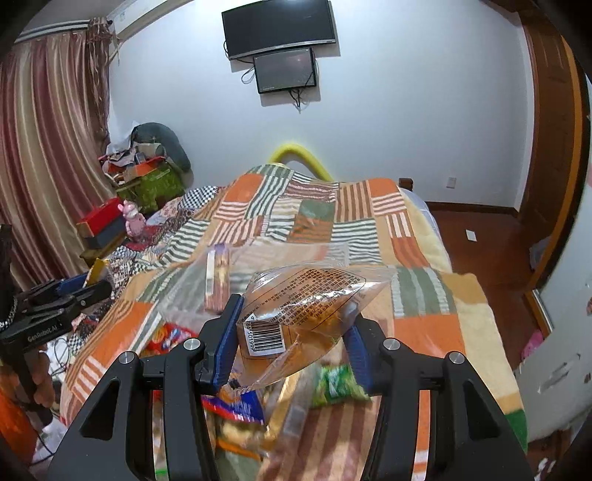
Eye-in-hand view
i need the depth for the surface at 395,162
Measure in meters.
1.482 m
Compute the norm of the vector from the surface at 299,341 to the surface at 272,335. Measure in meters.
0.012 m
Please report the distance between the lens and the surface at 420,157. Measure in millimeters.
1406 mm
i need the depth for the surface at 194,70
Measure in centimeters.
125.3 cm
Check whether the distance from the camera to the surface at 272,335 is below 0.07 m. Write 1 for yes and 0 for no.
0
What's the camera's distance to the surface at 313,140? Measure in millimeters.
1502 mm
